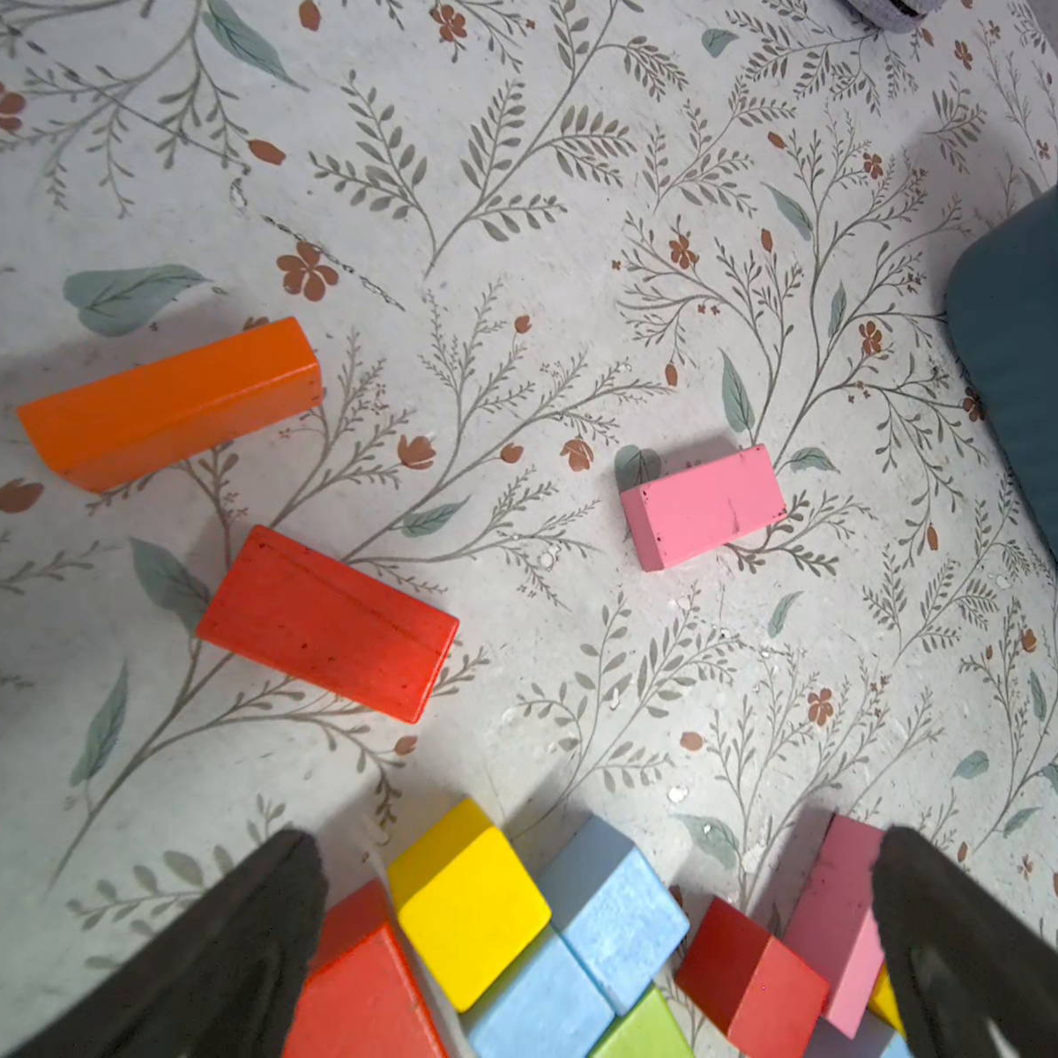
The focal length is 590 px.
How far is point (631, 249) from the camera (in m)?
0.24
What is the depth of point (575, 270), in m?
0.23
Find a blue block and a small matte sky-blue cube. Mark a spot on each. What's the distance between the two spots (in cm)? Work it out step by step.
Blue block: pixel (542, 1011), depth ≈ 15.6 cm
Small matte sky-blue cube: pixel (619, 920), depth ≈ 16.7 cm
Difference in the image plane ≈ 2.5 cm
Depth difference = 16.7 − 15.6 = 1.1 cm
Straight-line distance = √(difference in the image plane² + depth difference²) = √(2.5² + 1.1²) = 2.7 cm
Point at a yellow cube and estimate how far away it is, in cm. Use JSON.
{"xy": [472, 909], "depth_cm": 15.3}
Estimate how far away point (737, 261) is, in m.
0.26
